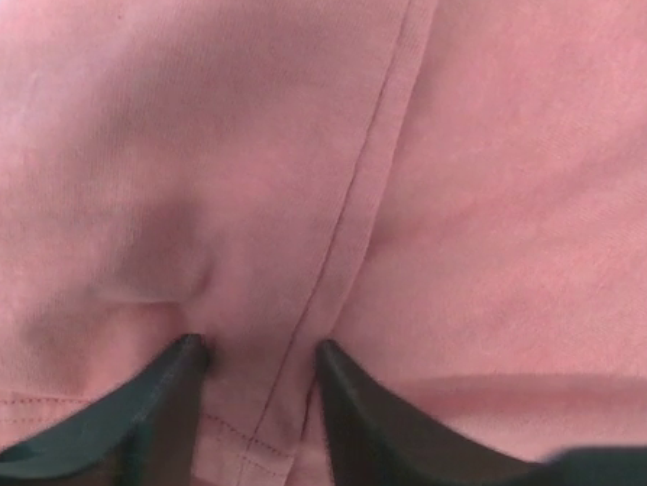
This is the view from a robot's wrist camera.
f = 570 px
What margin of depth does the surface at [330, 305] have over the surface at [164, 392]? Give it in inches.
Answer: 1.8 inches.
Need the farther of the surface at [424, 32] and the surface at [49, 441] from the camera.
Answer: The surface at [424, 32].
Which one is closer up, the surface at [97, 357] or the surface at [45, 172]?
Answer: The surface at [45, 172].
how far the surface at [330, 305] from the surface at [598, 220]
Give it in inches.
Answer: 2.5 inches.
